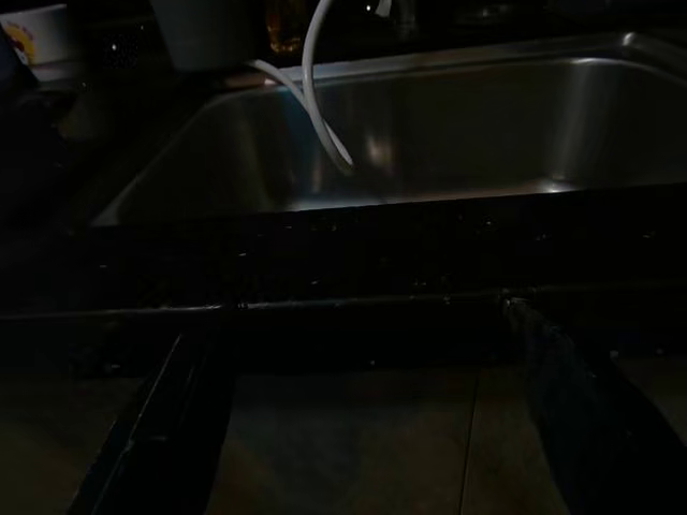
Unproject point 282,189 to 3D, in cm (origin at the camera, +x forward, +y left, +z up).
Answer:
(61.5, 8.7, 8.5)

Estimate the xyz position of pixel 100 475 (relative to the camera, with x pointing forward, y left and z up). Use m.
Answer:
(0.060, 0.034, -0.032)

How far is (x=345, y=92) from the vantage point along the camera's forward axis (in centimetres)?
55.6

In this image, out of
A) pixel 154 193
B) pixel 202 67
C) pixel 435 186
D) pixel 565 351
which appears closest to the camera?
pixel 565 351

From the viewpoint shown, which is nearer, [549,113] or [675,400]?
[675,400]

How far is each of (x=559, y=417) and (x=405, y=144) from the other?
535 millimetres

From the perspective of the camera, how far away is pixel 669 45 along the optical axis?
0.46m

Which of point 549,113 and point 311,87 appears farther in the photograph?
point 549,113

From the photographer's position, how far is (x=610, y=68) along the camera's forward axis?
493 millimetres

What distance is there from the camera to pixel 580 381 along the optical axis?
7.9 centimetres

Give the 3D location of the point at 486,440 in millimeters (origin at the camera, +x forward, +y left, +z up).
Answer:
(146, -49, -66)

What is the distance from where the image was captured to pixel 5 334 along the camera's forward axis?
0.13 meters

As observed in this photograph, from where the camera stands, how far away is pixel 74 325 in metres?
0.13

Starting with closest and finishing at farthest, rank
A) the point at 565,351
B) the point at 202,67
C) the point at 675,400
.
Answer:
1. the point at 565,351
2. the point at 675,400
3. the point at 202,67

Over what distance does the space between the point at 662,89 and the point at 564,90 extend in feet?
0.36

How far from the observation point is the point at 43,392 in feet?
0.48

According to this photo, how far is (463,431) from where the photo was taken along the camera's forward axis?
14.5cm

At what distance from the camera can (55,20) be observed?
0.56 meters

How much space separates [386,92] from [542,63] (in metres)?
0.19

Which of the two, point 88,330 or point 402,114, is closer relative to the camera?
point 88,330

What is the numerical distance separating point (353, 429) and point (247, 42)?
1.714 ft

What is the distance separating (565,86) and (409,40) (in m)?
0.20

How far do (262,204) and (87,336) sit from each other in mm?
487
